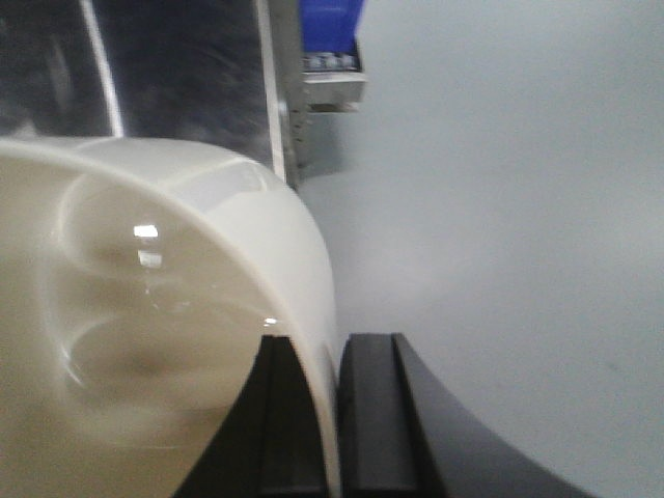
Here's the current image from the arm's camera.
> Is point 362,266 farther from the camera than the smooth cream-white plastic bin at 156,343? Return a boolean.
True
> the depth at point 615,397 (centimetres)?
109.7
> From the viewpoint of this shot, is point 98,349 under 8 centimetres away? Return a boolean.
False
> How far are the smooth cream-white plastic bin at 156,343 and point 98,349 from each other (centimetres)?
1.8
